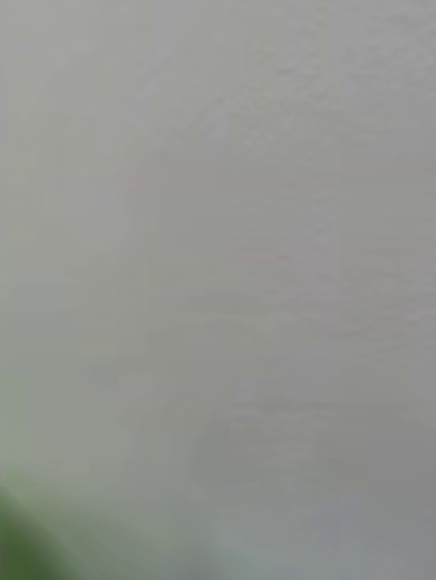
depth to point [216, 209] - 19 centimeters
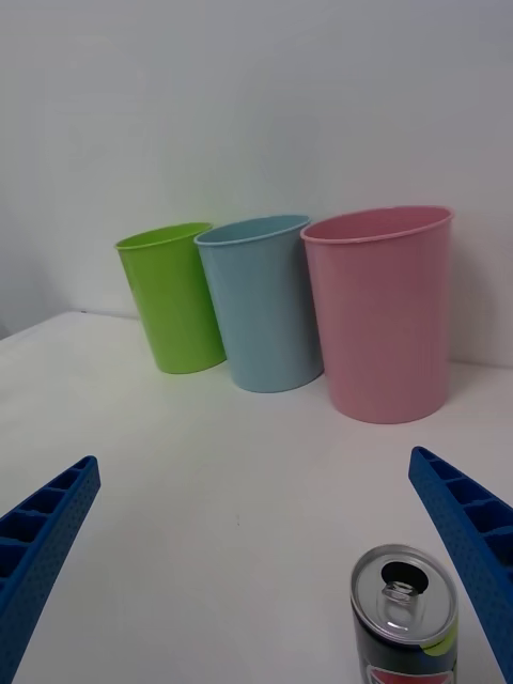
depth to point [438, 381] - 49 centimeters
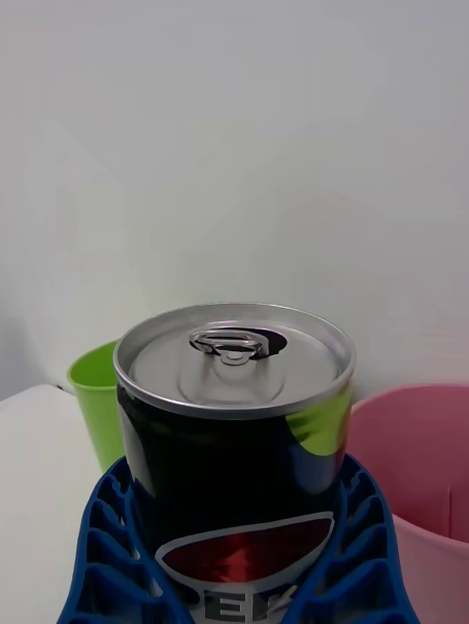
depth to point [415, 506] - 35 centimeters
